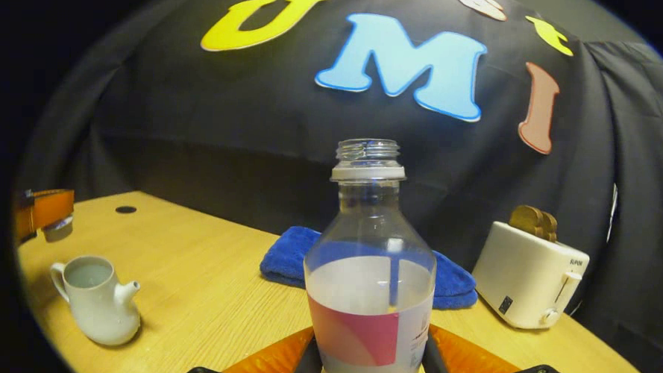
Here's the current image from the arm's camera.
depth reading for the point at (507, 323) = 9.1 inches
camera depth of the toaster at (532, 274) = 8.8 inches
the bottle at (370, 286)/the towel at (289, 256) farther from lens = the towel
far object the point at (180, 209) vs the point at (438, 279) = the point at (180, 209)
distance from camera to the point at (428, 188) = 18.1 inches
